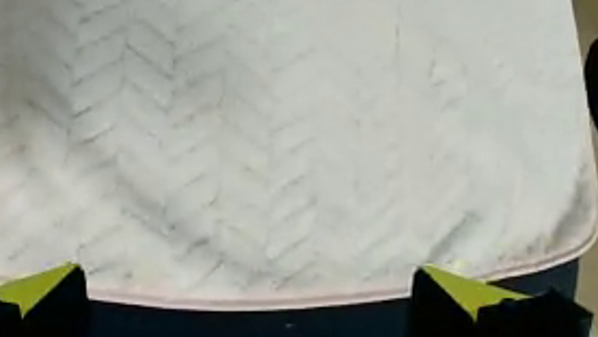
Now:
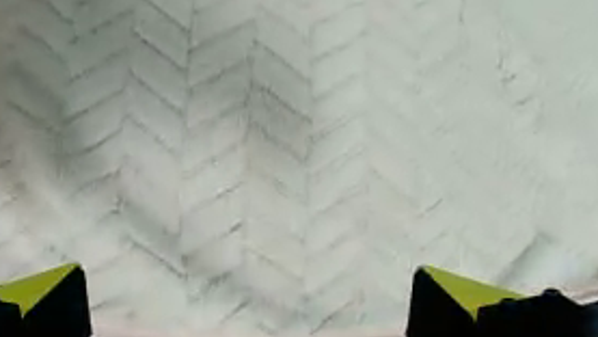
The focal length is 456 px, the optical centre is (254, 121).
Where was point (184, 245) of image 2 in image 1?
[171, 216]
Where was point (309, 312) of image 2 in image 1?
[272, 272]
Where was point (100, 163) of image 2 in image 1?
[101, 150]
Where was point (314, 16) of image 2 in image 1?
[275, 32]
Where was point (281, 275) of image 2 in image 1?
[249, 241]
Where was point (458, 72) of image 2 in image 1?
[395, 78]
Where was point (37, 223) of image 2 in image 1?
[48, 200]
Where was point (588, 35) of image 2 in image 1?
[516, 46]
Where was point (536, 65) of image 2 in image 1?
[465, 72]
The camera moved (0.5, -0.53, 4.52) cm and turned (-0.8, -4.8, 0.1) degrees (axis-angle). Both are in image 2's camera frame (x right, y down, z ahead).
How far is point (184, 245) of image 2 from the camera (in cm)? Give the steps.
In image 1: (171, 216)
Lens distortion: small
With the camera's turn undone = (171, 216) rotated by (0.8, 4.8, -0.1) degrees = (210, 208)
Shift in y = 208 - 245 = -37 px
Pixels from centre = 208 - 121 = 87 px
Depth = (focal length * move down - pixels from centre * move ahead) / shift = (456 * (-0.53) - 87 * 4.52) / (-37) = (-241.68 - 393.24) / (-37) = -634.92 / (-37) = 17.2 cm
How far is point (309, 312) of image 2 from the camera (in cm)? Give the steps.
In image 1: (272, 272)
Lens distortion: too large to triangulate
Estimated depth ≈ 17.5 cm
